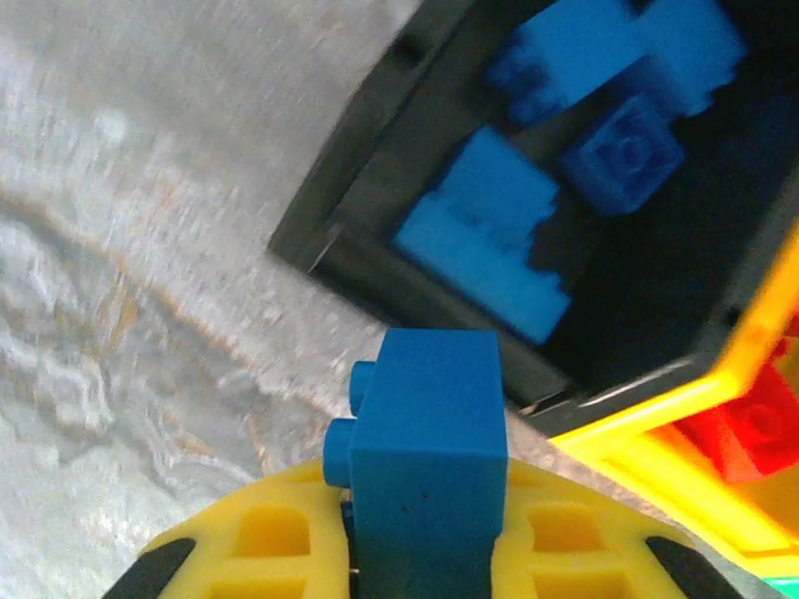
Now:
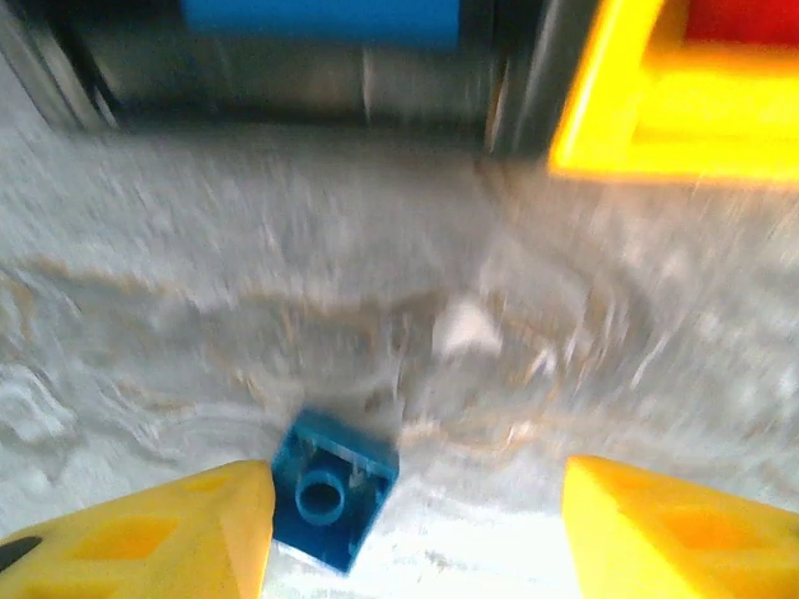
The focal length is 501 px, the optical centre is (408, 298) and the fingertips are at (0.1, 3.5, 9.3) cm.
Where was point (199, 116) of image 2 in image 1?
[378, 305]
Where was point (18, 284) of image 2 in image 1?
[132, 300]
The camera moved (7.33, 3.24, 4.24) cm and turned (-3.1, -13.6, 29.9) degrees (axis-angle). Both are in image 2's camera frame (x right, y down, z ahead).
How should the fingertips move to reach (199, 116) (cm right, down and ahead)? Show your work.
Same point in image 1: (378, 305)
Lens distortion: small
Without the rotation = (378, 305) rotated by (3.1, 13.6, -29.9) degrees = (493, 262)
Shift in x = 493 - 199 = 294 px
Pixels from centre = 493 - 408 = 85 px
Depth = (focal length × move right - pixels from centre × move ahead) / shift = (501 × 7.33 - 85 × 4.24) / 294 = (3672.33 - 360.4) / 294 = 3311.93 / 294 = 11.3 cm
Right of the camera = (x - centre x) × depth / focal length = (199 - 408) × 11.3 / 501 = -4.7 cm
Down from the camera = (y - centre y) × depth / focal length = (116 - 298) × 11.3 / 501 = -4.1 cm
Offset = (right, down, depth) - fingertips = (-4.7, -4.1, 11.3) - (0.1, 3.5, 9.3) = (-4.8, -7.6, 2.0) cm
Would the fingertips close on that exact spot? no
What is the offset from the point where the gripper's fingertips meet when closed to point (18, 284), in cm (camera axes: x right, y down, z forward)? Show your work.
Same point in image 1: (132, 300)
Lens distortion: small
Without the rotation = (132, 300) rotated by (3.1, 13.6, -29.9) degrees = (294, 371)
Shift in x = 294 - 18 = 276 px
Pixels from centre = 294 - 408 = -114 px
Depth = (focal length × move right - pixels from centre × move ahead) / shift = (501 × 7.33 - (-114) × 4.24) / 276 = (3672.33 - (-483.36)) / 276 = 4155.69 / 276 = 15.1 cm
Right of the camera = (x - centre x) × depth / focal length = (18 - 408) × 15.1 / 501 = -11.8 cm
Down from the camera = (y - centre y) × depth / focal length = (284 - 298) × 15.1 / 501 = -0.4 cm
Offset = (right, down, depth) - fingertips = (-11.8, -0.4, 15.1) - (0.1, 3.5, 9.3) = (-11.9, -3.9, 5.8) cm
Would the fingertips close on that exact spot? no
